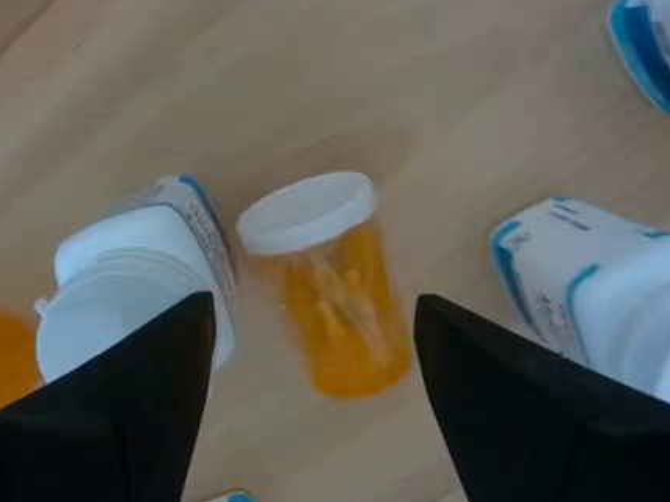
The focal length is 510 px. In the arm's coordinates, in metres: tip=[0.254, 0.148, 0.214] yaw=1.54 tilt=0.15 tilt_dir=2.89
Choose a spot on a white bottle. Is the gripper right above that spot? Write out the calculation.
White bottle: at (626, 305)
Where the gripper would land: (306, 269)
Gap right in the image ≈ 0.083 m
Gap up in the image ≈ -0.005 m
Image right, in the arm's axes = (cos(yaw), sin(yaw)) = (cos(1.54), sin(1.54)) = (0.031, 1.000)
Image up, in the arm's axes = (-sin(yaw), cos(yaw)) = (-1.000, 0.031)
Move = gap right × image right + gap up × image up = 0.083 × (0.031, 1.000) + (-0.005) × (-1.000, 0.031) = (0.008, 0.083) m
Target = tip + move = (0.254, 0.148) + (0.008, 0.083) = (0.262, 0.231) m
Distance to move = √(0.008² + 0.083²) = 0.083 m
Lined up (within 0.02 m)? 0.083 ≥ 0.02, so no
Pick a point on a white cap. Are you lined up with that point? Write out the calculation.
White cap: at (306, 214)
Where the gripper would land: (306, 269)
Gap right in the image ≈ 0.001 m
Gap up in the image ≈ 0.015 m
Image right, in the arm's axes = (cos(yaw), sin(yaw)) = (cos(1.54), sin(1.54)) = (0.031, 1.000)
Image up, in the arm's axes = (-sin(yaw), cos(yaw)) = (-1.000, 0.031)
Move = gap right × image right + gap up × image up = 0.001 × (0.031, 1.000) + 0.015 × (-1.000, 0.031) = (-0.015, 0.001) m
Target = tip + move = (0.254, 0.148) + (-0.015, 0.001) = (0.239, 0.149) m
Distance to move = √((-0.015)² + 0.001²) = 0.015 m
Lined up (within 0.02 m)? 0.015 < 0.02, so yes
